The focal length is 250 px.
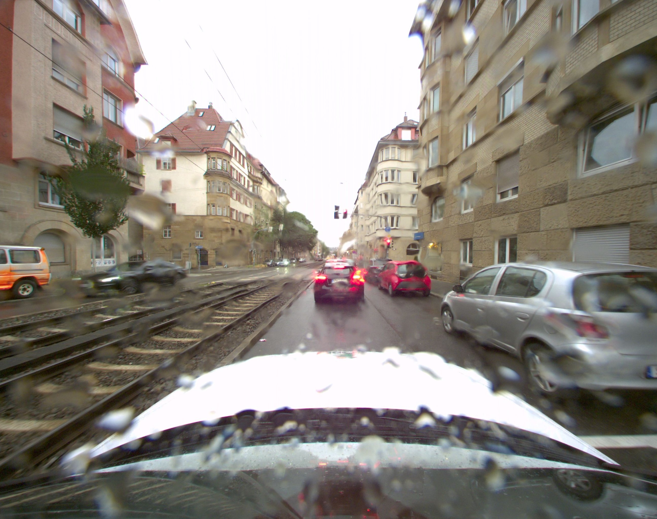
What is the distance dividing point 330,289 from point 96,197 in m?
12.8

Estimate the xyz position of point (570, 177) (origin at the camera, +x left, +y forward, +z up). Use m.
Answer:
(-6.87, 7.11, 2.29)

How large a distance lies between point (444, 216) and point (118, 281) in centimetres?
1689

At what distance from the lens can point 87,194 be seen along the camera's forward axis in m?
12.1

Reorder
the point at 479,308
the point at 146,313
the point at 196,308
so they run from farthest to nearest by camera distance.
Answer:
the point at 196,308 > the point at 146,313 > the point at 479,308

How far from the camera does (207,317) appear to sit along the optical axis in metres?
6.98

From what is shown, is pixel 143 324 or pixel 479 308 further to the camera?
pixel 143 324

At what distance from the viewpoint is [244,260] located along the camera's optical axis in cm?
4399

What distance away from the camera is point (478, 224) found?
456 inches

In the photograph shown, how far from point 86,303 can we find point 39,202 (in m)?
10.5

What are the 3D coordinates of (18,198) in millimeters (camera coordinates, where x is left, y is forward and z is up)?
(16085, 12587, 3022)

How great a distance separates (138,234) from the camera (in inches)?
1514

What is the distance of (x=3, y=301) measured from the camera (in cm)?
865

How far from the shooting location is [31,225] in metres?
13.1

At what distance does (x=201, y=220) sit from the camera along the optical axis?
35.4m

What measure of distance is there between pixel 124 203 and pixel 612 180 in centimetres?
1961

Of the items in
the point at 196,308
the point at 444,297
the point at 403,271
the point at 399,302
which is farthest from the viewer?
the point at 403,271

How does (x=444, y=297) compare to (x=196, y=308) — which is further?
(x=196, y=308)

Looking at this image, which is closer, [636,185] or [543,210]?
[636,185]

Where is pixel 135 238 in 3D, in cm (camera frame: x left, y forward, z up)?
(3046, 3798, 296)

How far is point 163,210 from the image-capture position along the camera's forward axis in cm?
3583

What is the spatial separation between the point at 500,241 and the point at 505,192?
2.13 m

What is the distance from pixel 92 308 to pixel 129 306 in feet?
2.92
